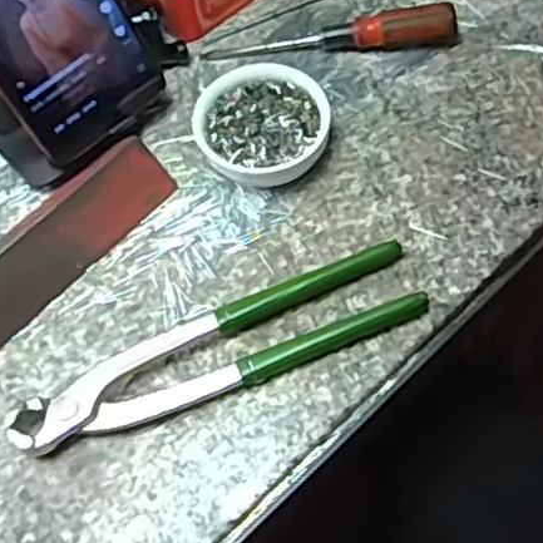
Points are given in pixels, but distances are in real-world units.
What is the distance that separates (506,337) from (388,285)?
1.899 feet

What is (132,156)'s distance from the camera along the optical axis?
0.438 meters

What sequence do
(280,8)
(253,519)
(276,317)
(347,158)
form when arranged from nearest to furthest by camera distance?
(253,519)
(276,317)
(347,158)
(280,8)

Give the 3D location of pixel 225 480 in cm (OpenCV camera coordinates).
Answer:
(-2.1, 9.5, 37.0)

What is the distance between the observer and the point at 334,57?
0.481 m

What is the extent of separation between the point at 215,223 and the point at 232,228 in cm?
1.0

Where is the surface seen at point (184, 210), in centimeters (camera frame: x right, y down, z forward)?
(-4.7, -3.4, 43.9)

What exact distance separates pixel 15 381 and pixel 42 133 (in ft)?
0.416

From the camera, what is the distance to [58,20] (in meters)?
0.405

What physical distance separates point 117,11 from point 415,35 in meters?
0.172

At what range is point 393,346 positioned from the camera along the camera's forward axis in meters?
0.391

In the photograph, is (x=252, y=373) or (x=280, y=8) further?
(x=280, y=8)

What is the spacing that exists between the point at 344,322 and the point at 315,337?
17 mm

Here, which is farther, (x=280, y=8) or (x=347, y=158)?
(x=280, y=8)

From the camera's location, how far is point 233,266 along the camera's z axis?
1.379 ft

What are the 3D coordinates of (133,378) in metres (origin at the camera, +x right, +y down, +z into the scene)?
(-0.067, 0.052, 0.399)

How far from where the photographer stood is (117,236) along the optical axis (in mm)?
436

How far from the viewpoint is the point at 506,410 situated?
0.526 meters

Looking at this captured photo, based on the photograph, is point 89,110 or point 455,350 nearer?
point 89,110

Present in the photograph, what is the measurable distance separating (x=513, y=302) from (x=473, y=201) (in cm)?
52.3

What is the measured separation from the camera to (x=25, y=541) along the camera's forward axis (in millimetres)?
369

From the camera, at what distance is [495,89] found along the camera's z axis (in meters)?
0.456

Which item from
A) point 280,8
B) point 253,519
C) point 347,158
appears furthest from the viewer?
point 280,8
